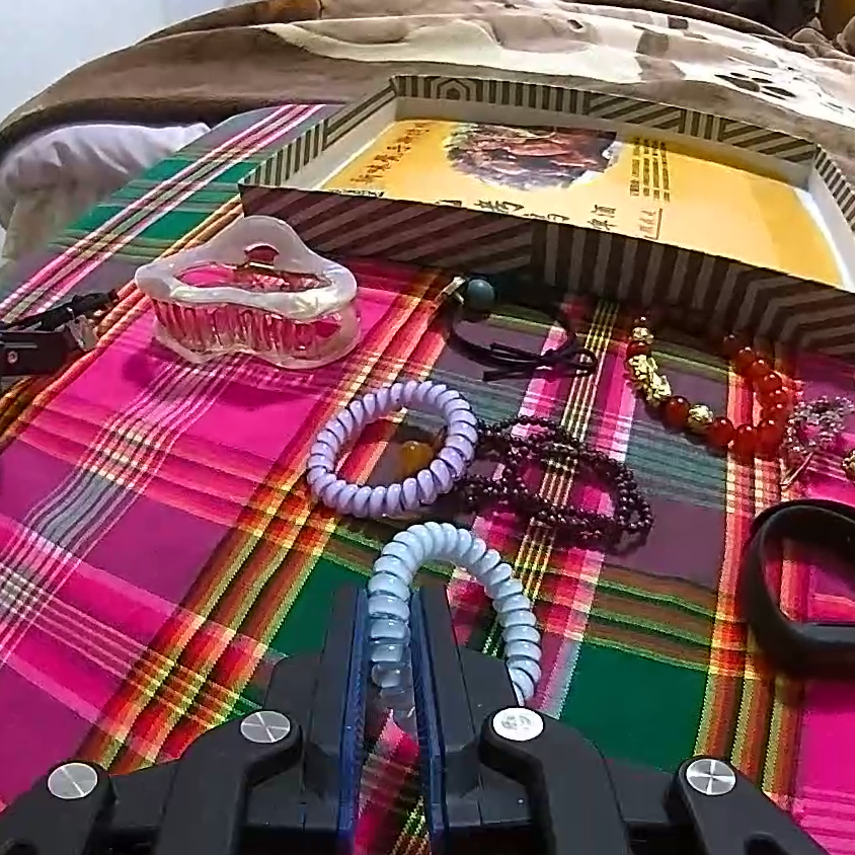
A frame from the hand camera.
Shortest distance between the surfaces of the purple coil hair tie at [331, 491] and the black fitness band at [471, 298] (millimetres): 31
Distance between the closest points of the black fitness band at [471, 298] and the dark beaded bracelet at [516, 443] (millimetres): 24
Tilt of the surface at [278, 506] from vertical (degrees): 90
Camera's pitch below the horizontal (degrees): 46
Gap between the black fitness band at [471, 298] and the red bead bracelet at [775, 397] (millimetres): 13
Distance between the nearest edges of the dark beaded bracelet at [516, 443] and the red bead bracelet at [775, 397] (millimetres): 33
